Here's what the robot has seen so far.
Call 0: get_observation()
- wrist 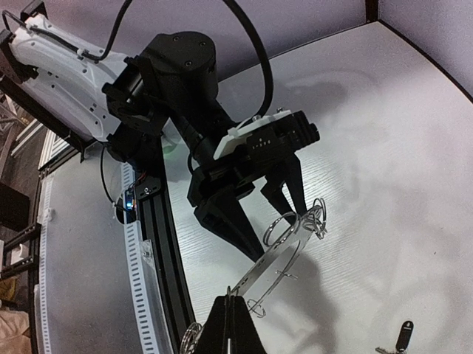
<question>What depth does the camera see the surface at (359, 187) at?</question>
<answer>Approx. 0.392 m</answer>
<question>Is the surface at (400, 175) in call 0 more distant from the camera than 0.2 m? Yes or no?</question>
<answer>Yes</answer>
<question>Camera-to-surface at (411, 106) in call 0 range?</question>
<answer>Approx. 0.416 m</answer>
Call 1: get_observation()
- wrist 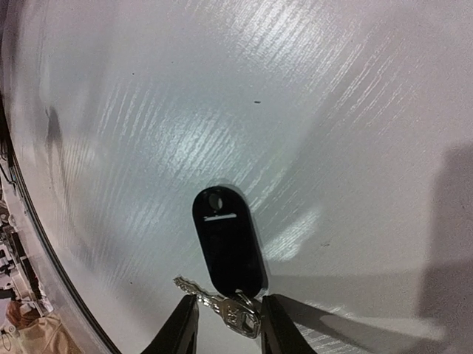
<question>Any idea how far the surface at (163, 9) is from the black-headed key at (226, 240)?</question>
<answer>Approx. 0.094 m</answer>
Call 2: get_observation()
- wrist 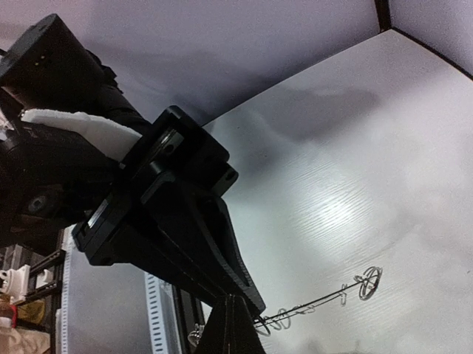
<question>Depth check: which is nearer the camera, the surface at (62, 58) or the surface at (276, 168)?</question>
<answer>The surface at (62, 58)</answer>
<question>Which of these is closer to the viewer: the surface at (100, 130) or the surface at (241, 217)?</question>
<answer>The surface at (100, 130)</answer>
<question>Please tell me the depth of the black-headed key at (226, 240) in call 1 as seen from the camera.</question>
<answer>Approx. 0.089 m</answer>
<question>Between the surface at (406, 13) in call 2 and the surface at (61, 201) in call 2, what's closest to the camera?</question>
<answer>The surface at (61, 201) in call 2</answer>
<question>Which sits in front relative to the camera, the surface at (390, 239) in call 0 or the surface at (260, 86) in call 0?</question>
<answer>The surface at (390, 239) in call 0</answer>
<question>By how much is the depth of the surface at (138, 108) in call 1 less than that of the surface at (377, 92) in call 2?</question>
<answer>0.353 m</answer>
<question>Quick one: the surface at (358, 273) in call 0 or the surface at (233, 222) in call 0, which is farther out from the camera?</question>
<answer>The surface at (358, 273) in call 0</answer>
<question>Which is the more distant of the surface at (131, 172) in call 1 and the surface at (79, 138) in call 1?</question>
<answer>The surface at (79, 138) in call 1</answer>
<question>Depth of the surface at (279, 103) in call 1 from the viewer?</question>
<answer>Approx. 0.070 m</answer>
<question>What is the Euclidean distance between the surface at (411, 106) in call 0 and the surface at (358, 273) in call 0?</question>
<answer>Approx. 0.353 m</answer>
